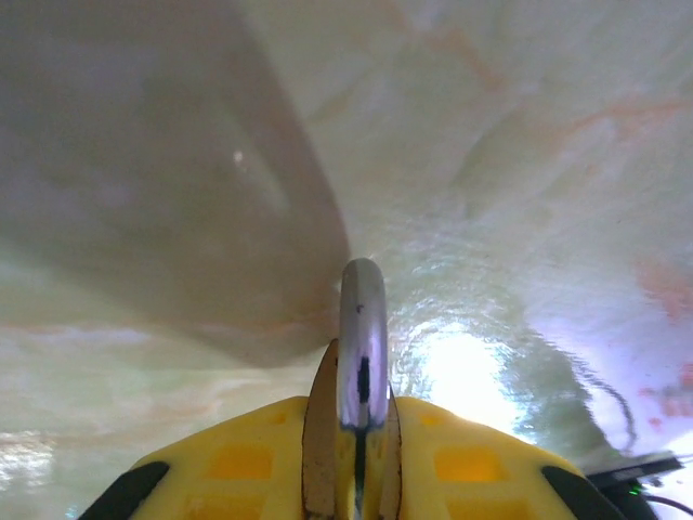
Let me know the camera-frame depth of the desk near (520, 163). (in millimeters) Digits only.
70
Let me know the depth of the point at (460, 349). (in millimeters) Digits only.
115
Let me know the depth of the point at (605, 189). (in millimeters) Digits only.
81
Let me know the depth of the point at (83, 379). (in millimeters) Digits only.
82
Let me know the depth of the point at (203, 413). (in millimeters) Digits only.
105
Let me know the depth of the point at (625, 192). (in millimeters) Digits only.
83
